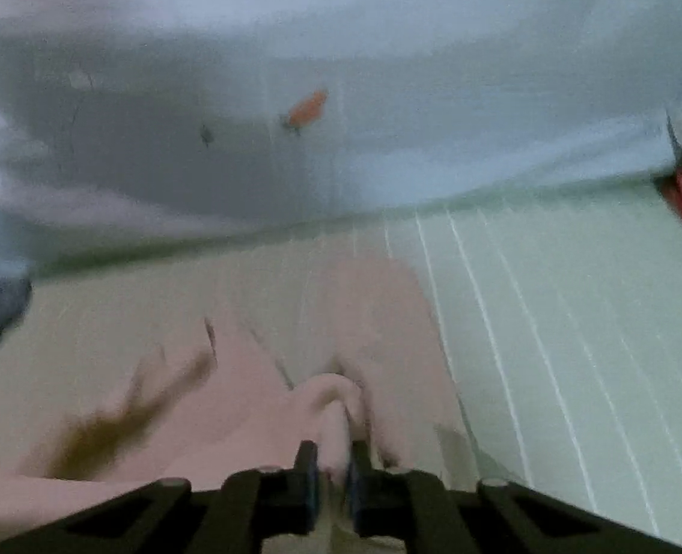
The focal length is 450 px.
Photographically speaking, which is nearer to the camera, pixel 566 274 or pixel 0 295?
pixel 566 274

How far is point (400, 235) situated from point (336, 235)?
0.075 m

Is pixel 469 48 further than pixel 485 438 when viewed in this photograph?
Yes

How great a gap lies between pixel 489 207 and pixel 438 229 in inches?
3.12

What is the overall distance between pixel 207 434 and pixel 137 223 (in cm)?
38.4

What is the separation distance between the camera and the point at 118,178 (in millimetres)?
522

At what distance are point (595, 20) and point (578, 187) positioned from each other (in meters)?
0.233

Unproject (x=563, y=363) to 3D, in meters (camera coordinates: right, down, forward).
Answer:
(0.171, 0.061, 0.310)

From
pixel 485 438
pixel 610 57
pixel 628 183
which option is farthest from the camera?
pixel 628 183

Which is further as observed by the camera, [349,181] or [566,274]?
[349,181]

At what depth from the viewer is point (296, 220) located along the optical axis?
1.853ft

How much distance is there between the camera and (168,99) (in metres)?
0.442

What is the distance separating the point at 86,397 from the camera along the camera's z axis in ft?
1.247

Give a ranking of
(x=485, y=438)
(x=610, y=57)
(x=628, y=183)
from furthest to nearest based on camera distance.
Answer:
1. (x=628, y=183)
2. (x=610, y=57)
3. (x=485, y=438)

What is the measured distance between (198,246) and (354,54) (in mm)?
312

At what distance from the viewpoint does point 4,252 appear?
624 mm

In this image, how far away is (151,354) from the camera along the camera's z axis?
0.401 meters

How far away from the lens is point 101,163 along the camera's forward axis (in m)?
0.506

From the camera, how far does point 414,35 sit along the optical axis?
15.44 inches

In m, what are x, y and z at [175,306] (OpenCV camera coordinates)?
(-0.180, 0.028, 0.467)

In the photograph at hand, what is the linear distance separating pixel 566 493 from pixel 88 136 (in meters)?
0.606

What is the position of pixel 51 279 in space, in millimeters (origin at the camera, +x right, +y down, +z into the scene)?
(-459, -14, 609)

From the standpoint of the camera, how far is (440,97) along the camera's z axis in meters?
0.442
